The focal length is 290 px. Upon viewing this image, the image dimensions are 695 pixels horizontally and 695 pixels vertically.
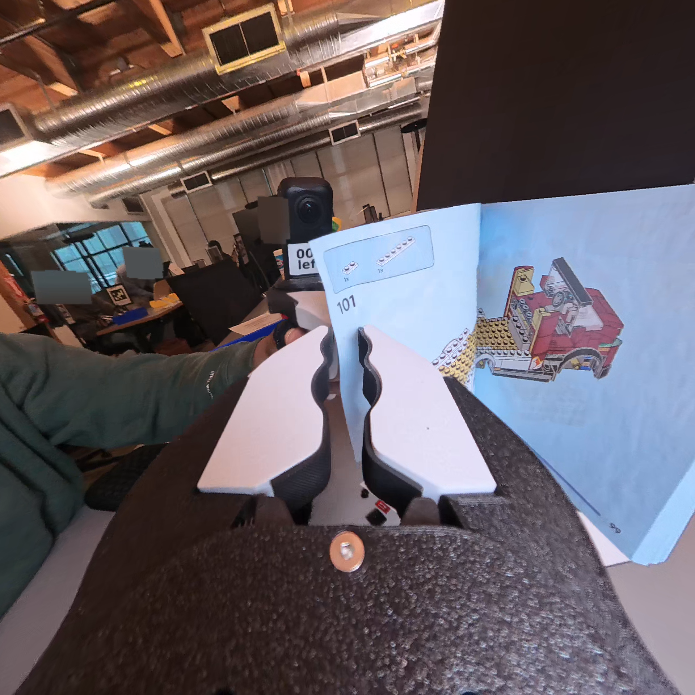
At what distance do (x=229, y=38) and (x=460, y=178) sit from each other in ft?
12.53

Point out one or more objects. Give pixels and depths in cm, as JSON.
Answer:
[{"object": "tabletop", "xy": [45, 586], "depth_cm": 36.1}, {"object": "instruction booklet", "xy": [586, 376], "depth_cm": 12.3}]

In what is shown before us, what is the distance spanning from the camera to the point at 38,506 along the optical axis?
0.41 m

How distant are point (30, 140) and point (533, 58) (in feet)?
15.32

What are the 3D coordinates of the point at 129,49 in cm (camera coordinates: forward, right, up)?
(325.9, -243.8, 332.8)

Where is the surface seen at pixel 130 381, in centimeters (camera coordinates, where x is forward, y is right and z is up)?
(38.9, -28.9, -4.6)

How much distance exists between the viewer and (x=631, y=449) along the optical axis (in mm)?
108

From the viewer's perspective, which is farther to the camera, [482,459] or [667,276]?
[667,276]

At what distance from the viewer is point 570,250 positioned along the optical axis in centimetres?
12.8

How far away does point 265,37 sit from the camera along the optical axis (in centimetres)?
268.7

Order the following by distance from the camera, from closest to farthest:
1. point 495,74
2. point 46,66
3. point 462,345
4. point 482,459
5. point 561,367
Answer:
point 482,459, point 561,367, point 462,345, point 495,74, point 46,66

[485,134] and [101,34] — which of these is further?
[101,34]

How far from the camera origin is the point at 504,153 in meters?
0.18

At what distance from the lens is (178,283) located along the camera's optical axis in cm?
127.9

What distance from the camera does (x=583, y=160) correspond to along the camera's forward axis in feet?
0.42

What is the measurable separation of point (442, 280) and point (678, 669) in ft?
0.93

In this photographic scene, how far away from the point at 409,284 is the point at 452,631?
126 millimetres

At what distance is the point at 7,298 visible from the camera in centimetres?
419.0
